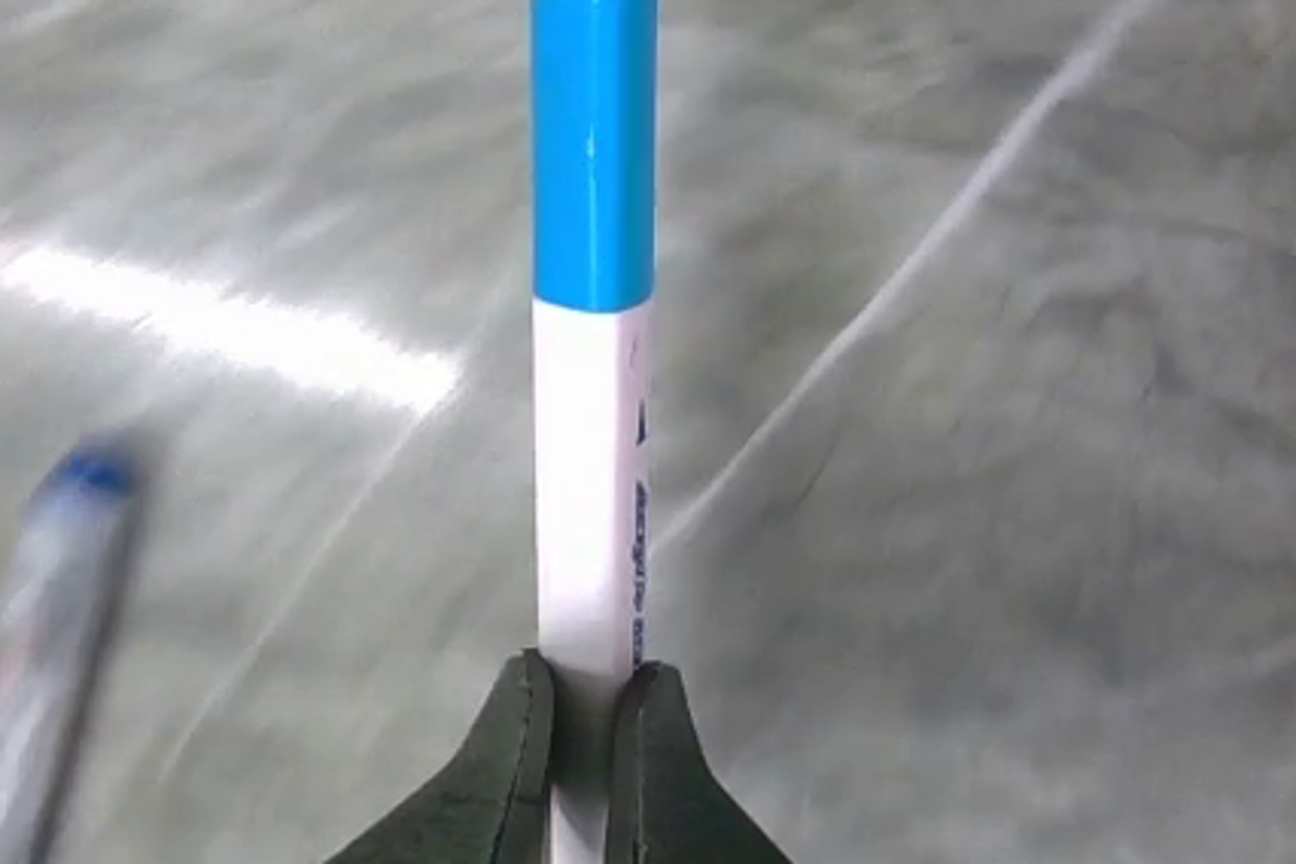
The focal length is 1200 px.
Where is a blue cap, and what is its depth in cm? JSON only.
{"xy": [591, 28], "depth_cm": 10.0}
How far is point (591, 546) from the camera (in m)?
0.125
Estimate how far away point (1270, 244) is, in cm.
15.6
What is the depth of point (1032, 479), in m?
0.170
